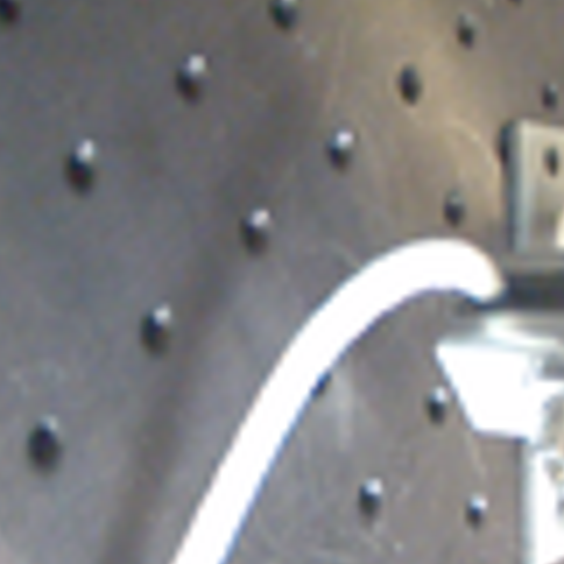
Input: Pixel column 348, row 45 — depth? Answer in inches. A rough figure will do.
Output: ~6 inches
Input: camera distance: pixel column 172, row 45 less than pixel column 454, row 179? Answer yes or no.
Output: yes
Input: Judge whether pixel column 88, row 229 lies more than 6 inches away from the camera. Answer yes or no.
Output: no
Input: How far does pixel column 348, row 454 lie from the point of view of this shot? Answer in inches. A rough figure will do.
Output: ~6 inches
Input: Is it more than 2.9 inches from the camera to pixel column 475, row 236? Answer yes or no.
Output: yes
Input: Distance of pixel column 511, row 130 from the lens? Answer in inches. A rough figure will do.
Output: ~7 inches
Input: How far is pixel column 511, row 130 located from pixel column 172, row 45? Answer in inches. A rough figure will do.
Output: ~4 inches
